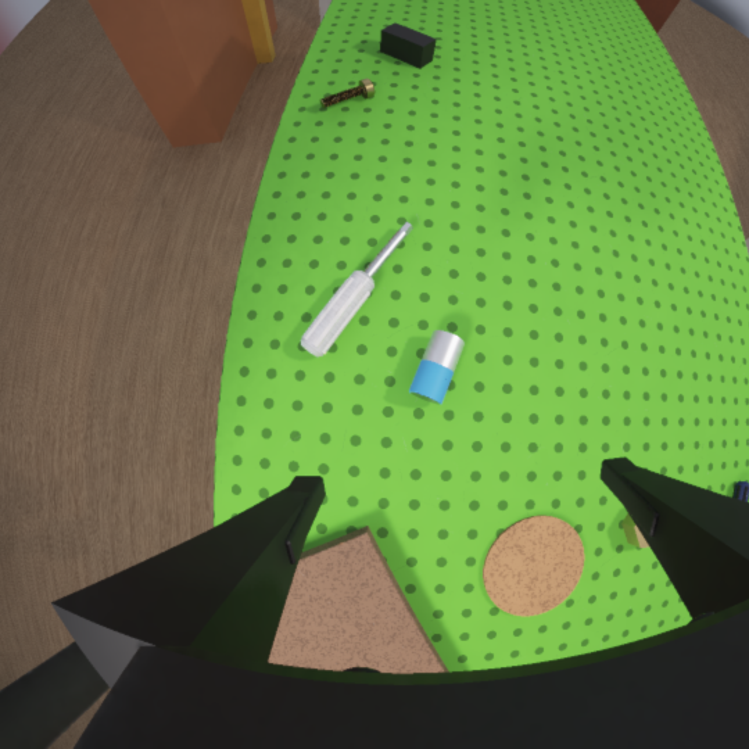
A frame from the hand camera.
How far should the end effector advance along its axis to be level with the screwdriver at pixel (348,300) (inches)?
7.4 in.
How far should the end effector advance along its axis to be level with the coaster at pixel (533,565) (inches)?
5.7 in.
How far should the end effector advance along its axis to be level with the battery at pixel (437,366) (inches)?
6.8 in.
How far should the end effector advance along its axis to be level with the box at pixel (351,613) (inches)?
4.1 in.
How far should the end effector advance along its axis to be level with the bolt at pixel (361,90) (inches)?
11.1 in.
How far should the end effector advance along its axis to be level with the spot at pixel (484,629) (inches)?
4.9 in.
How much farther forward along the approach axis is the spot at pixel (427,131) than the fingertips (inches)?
11.3 in.
